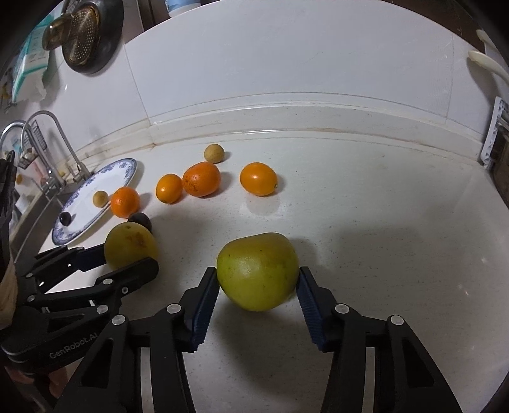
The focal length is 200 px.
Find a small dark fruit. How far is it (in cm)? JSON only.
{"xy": [140, 218], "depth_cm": 16.8}
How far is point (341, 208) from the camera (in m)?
0.170
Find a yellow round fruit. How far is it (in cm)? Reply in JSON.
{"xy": [129, 243], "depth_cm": 12.2}
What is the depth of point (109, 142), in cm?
36.4
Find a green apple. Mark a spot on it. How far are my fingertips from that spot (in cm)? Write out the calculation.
Where the fingertips would meet: pixel (259, 271), depth ~ 12.9 cm
Green apple: pixel (257, 267), depth ~ 9.5 cm
Ahead = object depth - fingertip depth = 9.5 - 12.9 = -3.4 cm
Right of the fingertips ~ -0.1 cm
Down from the fingertips ~ -1.2 cm
Total distance = sqrt(ahead**2 + right**2 + down**2) = sqrt((-3.4)**2 + (-0.1)**2 + (-1.2)**2) = 3.6 cm
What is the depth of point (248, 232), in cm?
16.6
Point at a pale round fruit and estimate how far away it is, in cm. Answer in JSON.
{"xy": [214, 152], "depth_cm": 23.7}
